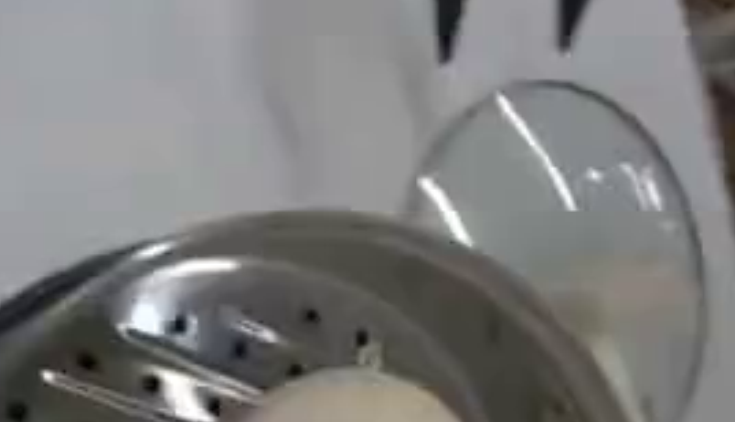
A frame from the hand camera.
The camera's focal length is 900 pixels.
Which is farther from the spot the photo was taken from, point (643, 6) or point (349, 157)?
My answer is point (643, 6).
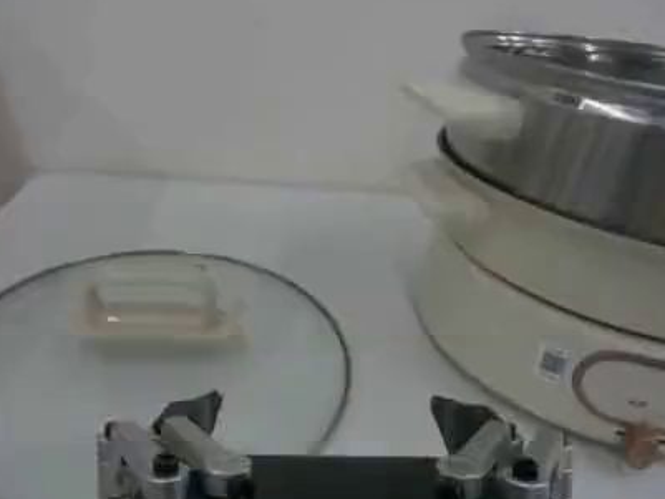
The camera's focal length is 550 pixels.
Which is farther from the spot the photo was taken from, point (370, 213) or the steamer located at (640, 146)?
My answer is point (370, 213).
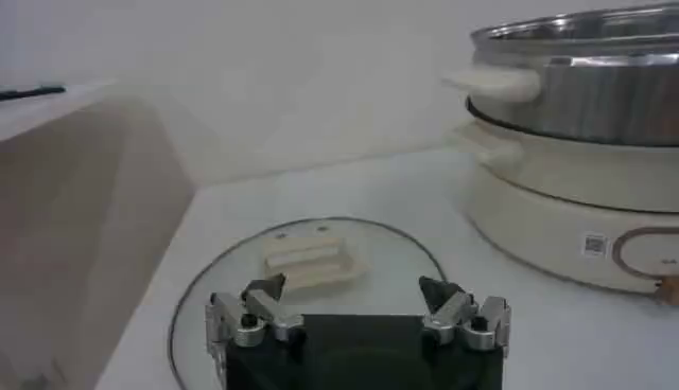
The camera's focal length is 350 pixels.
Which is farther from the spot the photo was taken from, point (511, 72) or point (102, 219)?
My answer is point (102, 219).
